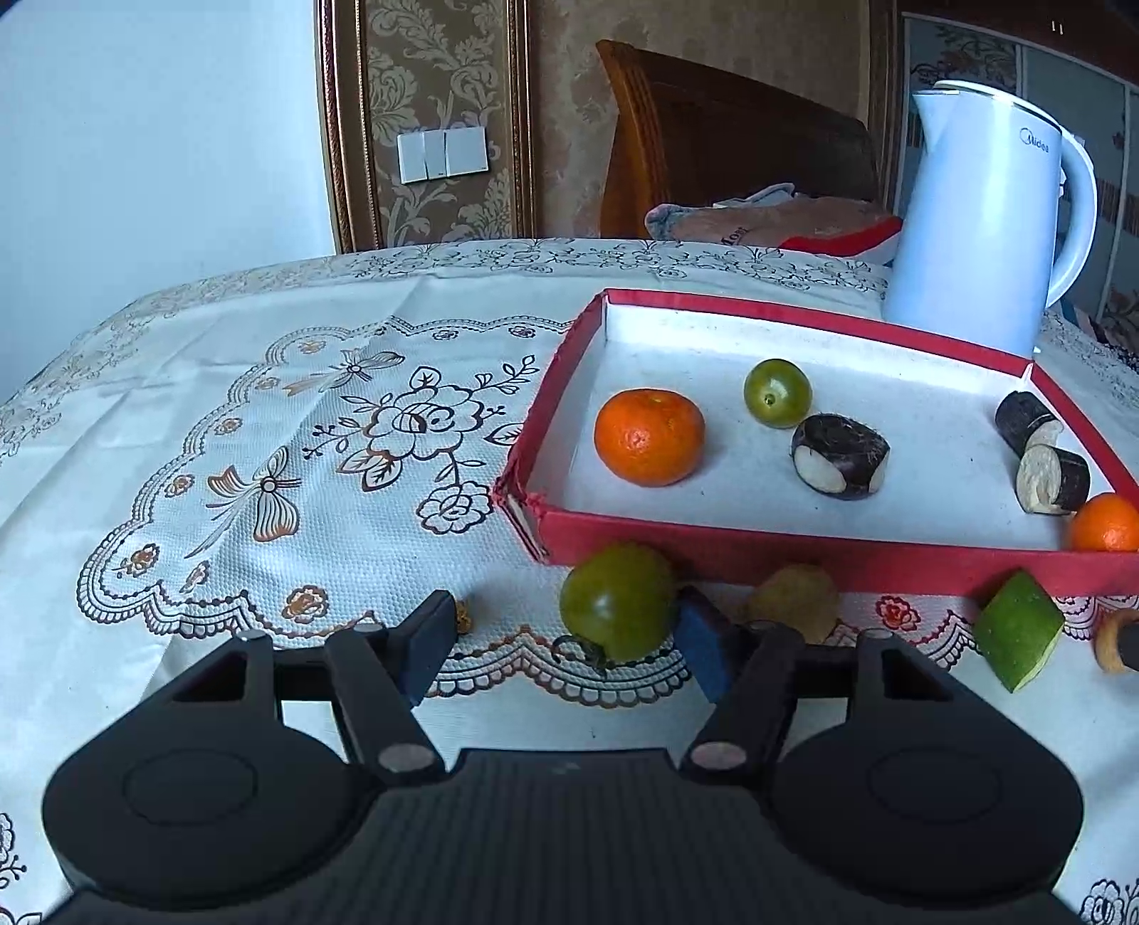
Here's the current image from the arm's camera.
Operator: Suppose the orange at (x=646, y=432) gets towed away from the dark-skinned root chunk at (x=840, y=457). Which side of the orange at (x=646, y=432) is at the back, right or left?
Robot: right
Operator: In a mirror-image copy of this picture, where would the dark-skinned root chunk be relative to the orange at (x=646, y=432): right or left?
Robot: left
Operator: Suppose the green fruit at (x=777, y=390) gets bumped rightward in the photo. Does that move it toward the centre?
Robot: no
